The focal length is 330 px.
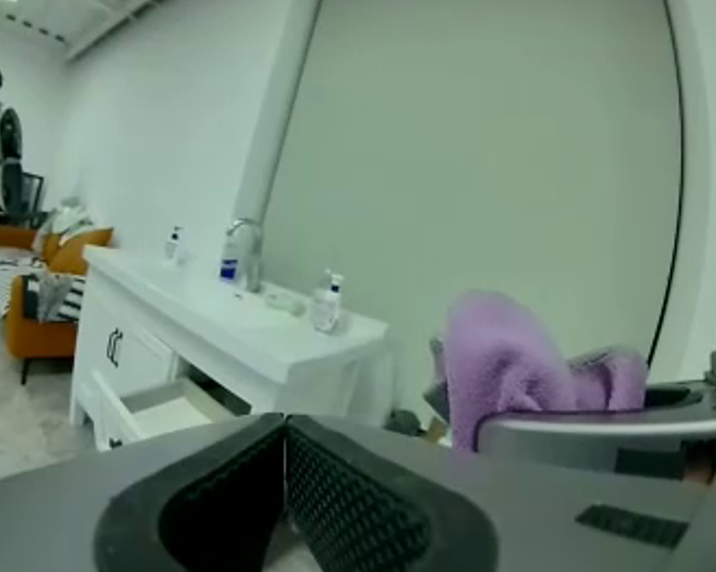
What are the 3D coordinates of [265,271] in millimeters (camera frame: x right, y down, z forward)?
(-410, -61, 1429)

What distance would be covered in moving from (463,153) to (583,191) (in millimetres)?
409

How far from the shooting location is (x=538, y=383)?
0.441ft

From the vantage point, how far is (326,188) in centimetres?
132.0

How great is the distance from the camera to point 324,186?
4.341 ft

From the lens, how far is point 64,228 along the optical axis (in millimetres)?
1703

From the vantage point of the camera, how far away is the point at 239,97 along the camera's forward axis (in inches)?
52.21

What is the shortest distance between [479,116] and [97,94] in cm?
323.2

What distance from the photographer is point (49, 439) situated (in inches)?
34.88

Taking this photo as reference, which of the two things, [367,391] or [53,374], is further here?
[53,374]

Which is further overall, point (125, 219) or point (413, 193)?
point (125, 219)

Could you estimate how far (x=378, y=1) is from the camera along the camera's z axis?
1237 mm

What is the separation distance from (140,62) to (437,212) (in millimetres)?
2483

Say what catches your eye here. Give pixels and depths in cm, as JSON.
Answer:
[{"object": "drawer", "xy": [158, 400], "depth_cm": 70.9}]

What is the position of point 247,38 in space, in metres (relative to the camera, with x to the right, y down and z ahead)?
(-0.507, -1.259, 1.334)

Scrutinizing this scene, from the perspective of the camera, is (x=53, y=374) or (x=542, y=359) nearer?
(x=542, y=359)

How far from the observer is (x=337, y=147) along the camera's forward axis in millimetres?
1304

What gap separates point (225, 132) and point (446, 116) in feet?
3.178
